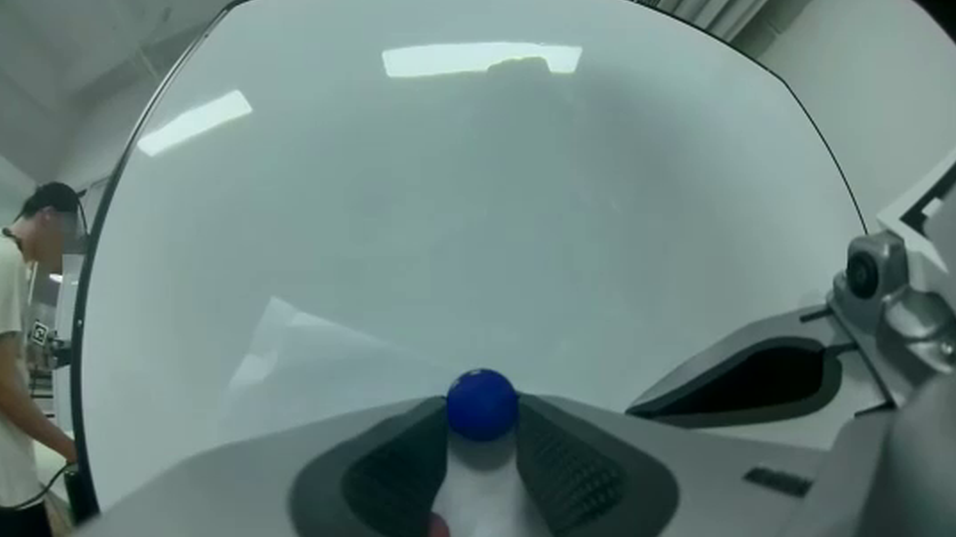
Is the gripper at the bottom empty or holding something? The gripper is holding a round blue object between its jaws.
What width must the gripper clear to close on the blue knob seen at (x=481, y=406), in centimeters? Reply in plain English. Best guess: 2.8 cm.
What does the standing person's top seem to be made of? Light-colored fabric
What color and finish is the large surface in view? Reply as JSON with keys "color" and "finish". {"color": "white", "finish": "glossy"}
